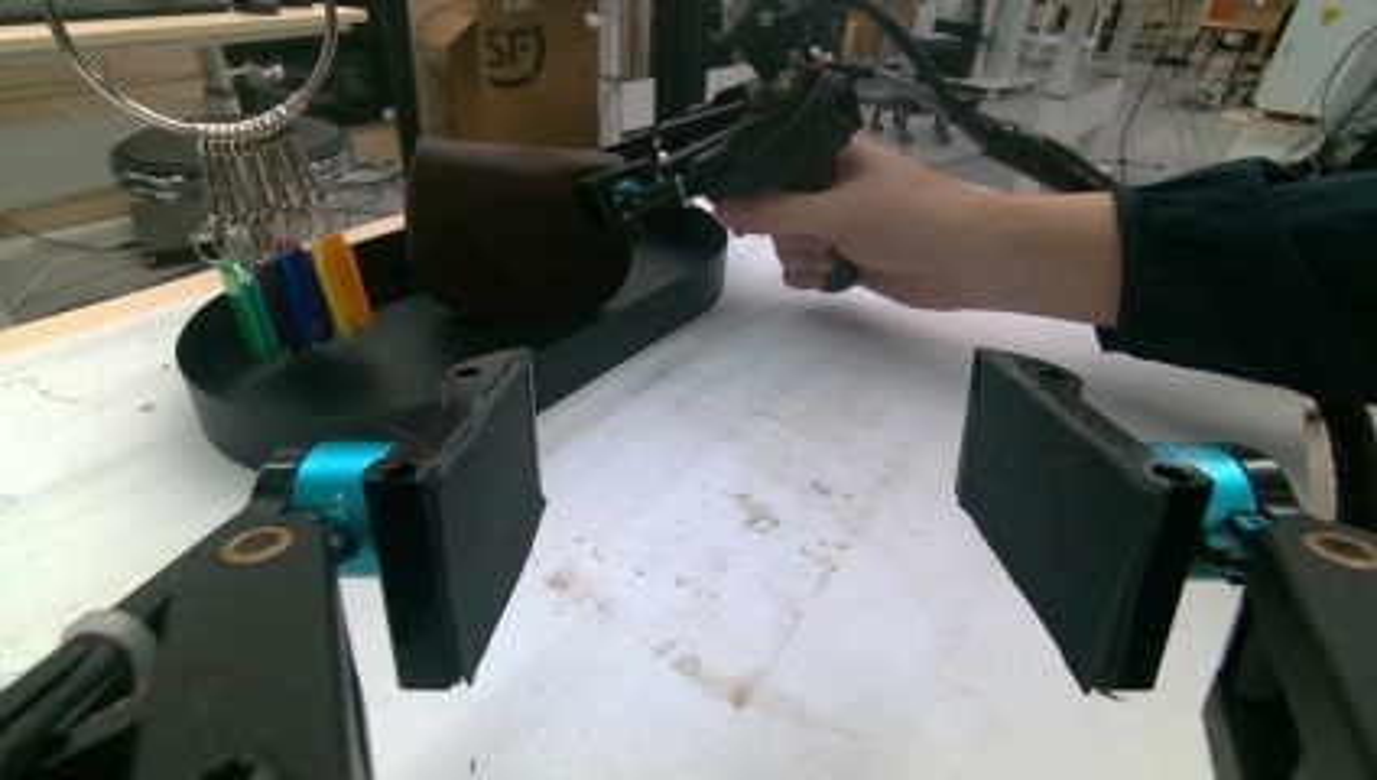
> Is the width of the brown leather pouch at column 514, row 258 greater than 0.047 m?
Yes
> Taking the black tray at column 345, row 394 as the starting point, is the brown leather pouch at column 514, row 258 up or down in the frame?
up
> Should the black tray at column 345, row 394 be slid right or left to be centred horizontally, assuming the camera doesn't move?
right
